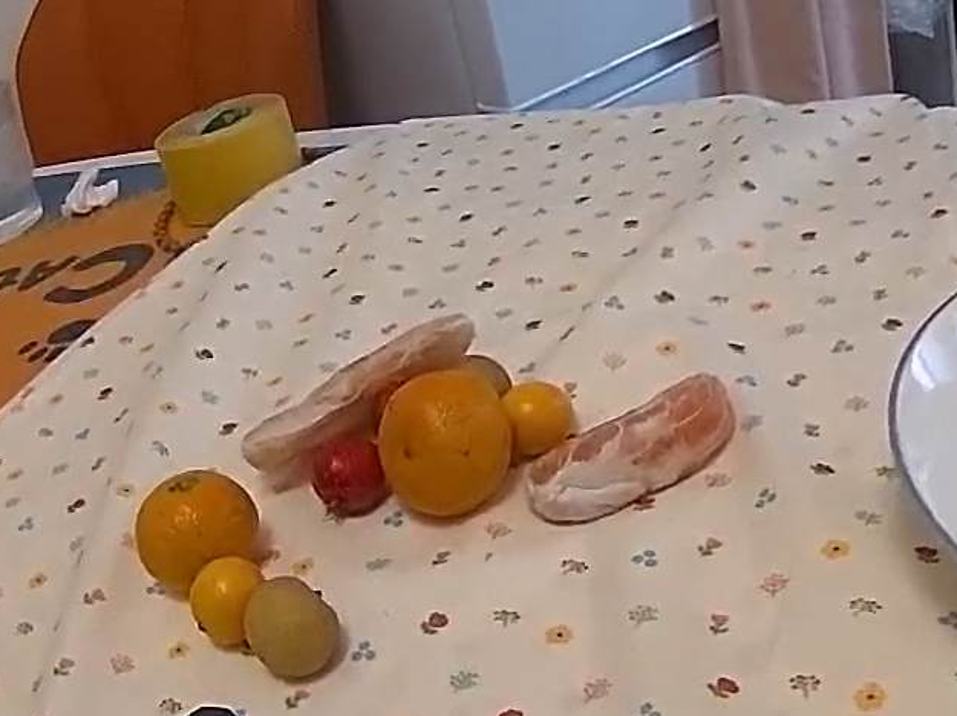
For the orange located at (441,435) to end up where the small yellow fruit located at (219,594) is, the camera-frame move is 0.063 m left, 0.046 m down and 0.022 m back.
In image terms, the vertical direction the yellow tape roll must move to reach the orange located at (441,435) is down.
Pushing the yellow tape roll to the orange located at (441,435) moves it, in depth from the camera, closer
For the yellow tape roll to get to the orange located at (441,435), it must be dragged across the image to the right.
